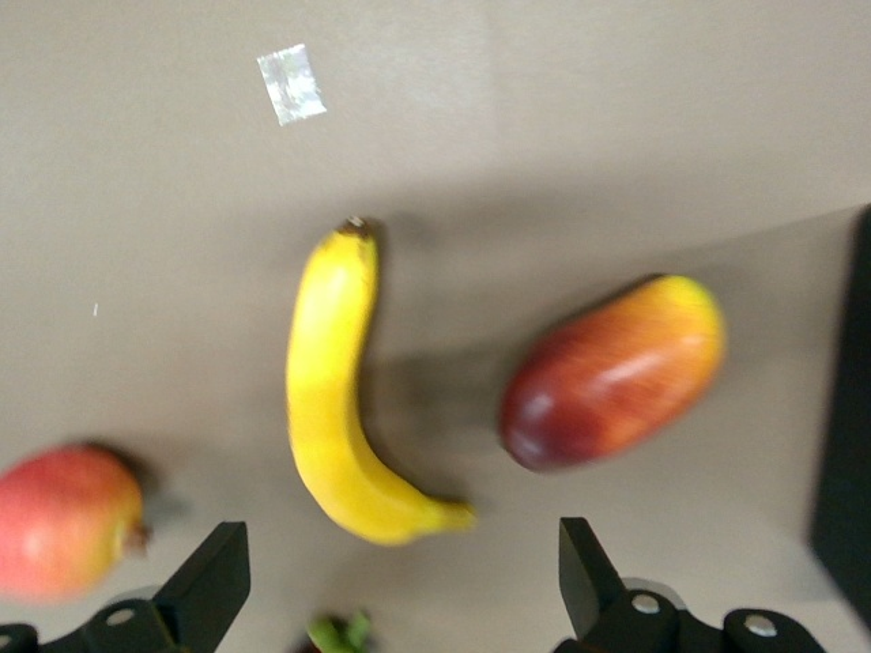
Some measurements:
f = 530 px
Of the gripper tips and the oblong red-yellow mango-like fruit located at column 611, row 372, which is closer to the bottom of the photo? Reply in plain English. The gripper tips are nearer the bottom of the photo than the oblong red-yellow mango-like fruit located at column 611, row 372.
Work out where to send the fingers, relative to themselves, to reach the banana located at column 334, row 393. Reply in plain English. It needs 4.2 cm to the left, 2.3 cm up and 10.0 cm forward.
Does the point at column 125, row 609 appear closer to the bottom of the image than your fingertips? Yes.
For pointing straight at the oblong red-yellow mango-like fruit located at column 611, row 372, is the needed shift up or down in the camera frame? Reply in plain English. I'd say up.
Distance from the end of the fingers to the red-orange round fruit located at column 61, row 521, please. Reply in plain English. Something like 21.4 cm.
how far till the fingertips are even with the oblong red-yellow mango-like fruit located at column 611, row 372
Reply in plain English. It's 7.7 cm.
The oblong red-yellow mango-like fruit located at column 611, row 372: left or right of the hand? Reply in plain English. right
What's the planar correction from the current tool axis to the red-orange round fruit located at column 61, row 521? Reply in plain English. To center the red-orange round fruit located at column 61, row 521 on the tool axis, the gripper moves 18.4 cm to the left and 4.4 cm down.
